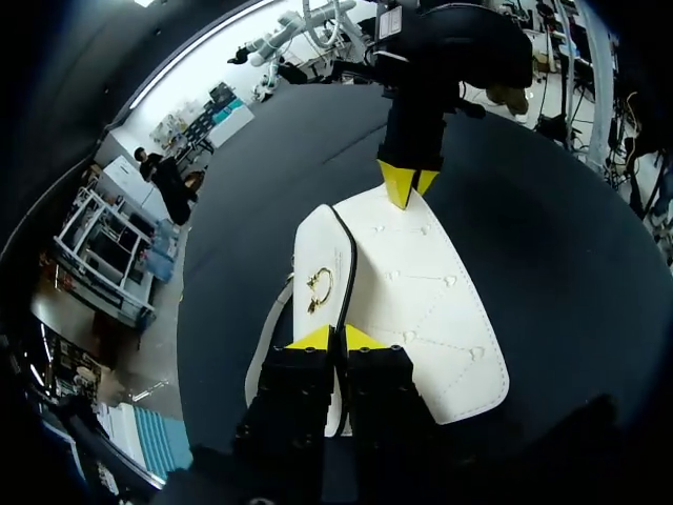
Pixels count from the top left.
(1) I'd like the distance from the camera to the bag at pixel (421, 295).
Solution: ~14.0 centimetres
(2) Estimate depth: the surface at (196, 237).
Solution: ~51.3 centimetres
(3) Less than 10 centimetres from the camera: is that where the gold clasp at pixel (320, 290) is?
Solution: No
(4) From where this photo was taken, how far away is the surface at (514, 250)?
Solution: ~16.5 centimetres
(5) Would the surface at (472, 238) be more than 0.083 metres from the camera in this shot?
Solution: Yes
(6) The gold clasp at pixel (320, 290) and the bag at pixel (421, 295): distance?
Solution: ~7.4 centimetres
